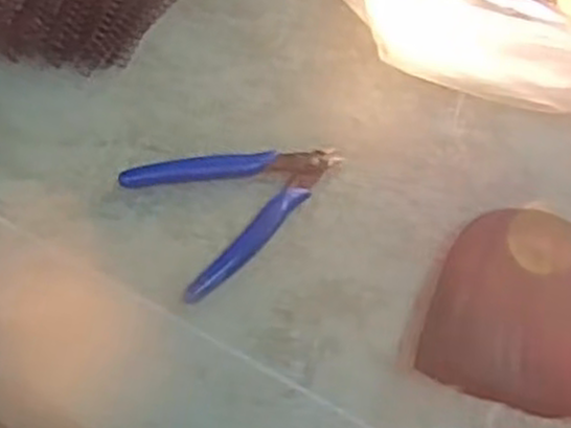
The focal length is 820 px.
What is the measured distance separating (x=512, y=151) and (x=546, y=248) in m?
0.093

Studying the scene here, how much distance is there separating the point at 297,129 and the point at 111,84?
0.119 metres

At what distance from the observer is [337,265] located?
0.452m

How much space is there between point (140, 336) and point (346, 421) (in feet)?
0.358

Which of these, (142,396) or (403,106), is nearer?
(142,396)

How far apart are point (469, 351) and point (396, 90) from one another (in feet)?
0.608

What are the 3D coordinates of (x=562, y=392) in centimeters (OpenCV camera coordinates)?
(13.0, 8.3, 40.0)

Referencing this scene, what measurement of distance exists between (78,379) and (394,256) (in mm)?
176

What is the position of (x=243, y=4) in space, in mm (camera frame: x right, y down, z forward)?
(-29, -144, 550)

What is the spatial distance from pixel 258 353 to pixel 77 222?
123 mm

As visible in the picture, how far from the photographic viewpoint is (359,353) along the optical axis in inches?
16.83

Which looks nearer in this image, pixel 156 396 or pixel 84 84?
pixel 156 396

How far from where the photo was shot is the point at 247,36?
0.536m

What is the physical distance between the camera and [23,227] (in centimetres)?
45.0

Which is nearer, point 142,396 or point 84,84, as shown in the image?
point 142,396

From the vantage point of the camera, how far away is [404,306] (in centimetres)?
44.3

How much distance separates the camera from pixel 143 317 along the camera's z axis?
426 millimetres

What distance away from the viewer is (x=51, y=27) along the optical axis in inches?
19.24

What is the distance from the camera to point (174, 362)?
0.419 m

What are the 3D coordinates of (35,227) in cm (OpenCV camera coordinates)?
(-13.6, 0.6, 45.1)

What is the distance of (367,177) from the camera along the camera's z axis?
0.485 meters
